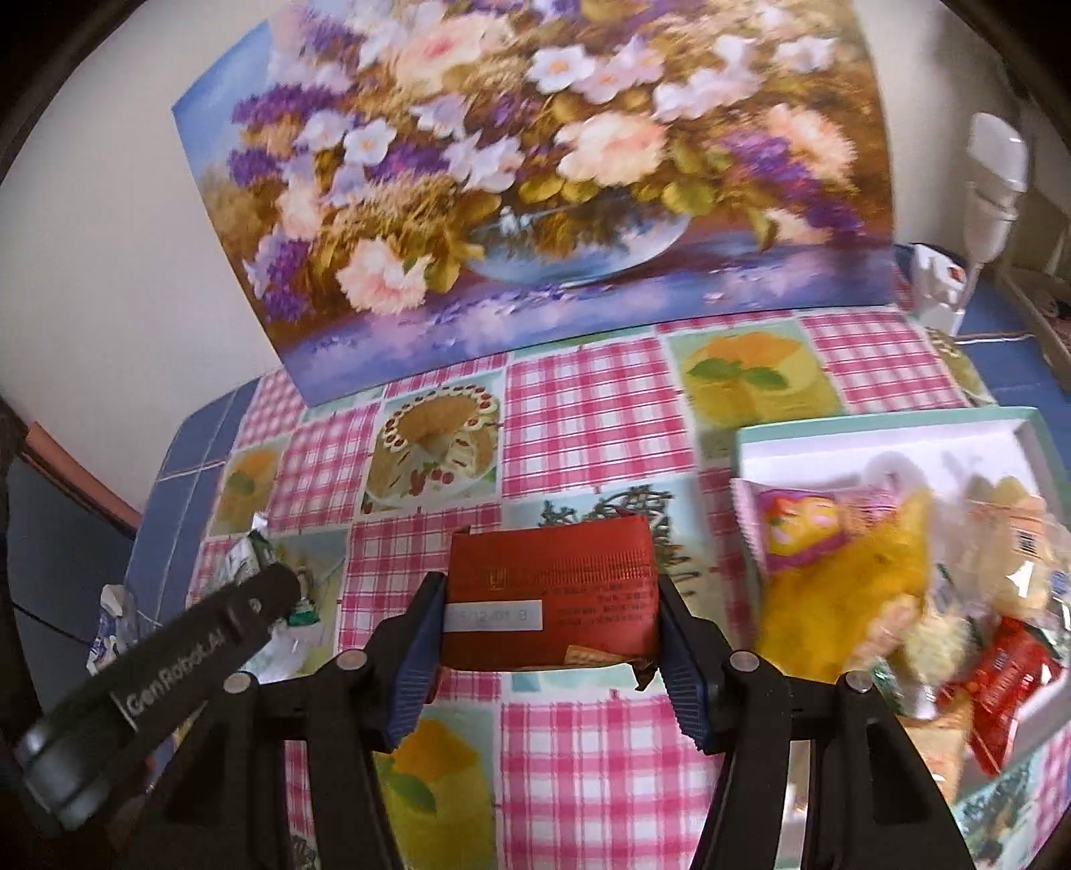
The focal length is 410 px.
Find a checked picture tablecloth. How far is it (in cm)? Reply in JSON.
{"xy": [590, 409], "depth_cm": 27.7}
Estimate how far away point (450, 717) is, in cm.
19.6
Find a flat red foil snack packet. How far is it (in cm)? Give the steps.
Location: (553, 589)
Opposite edges: (446, 604), (657, 587)
Size in the image = √((657 − 446)² + (604 − 587)²) = 212 px
Actual size ≈ 5.4 cm
Distance from the camera = focal length × actual size ÷ size in the image = 410 × 5.4 ÷ 212 = 10.4 cm
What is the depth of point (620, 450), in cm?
25.5
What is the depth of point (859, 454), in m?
0.20
